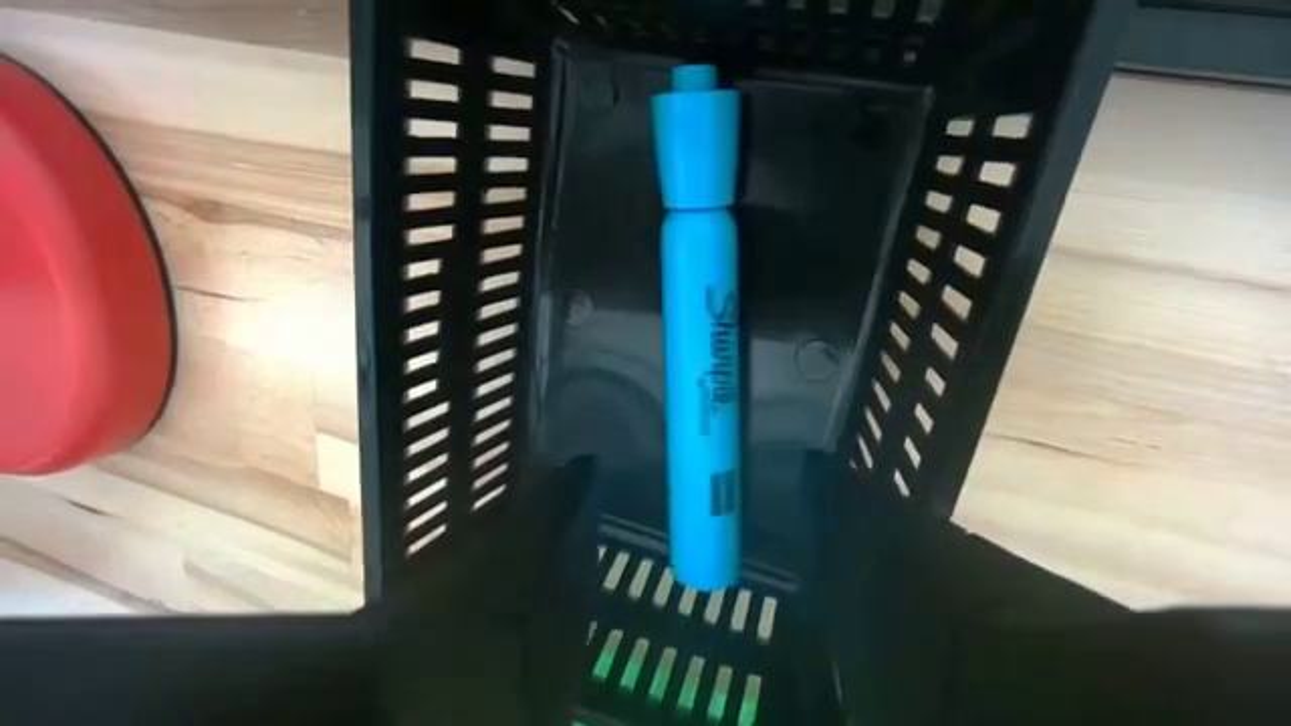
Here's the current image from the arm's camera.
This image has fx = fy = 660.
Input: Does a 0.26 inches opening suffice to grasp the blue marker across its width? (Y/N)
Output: N
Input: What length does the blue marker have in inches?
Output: roughly 4.7 inches
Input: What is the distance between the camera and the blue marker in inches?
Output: roughly 5.8 inches
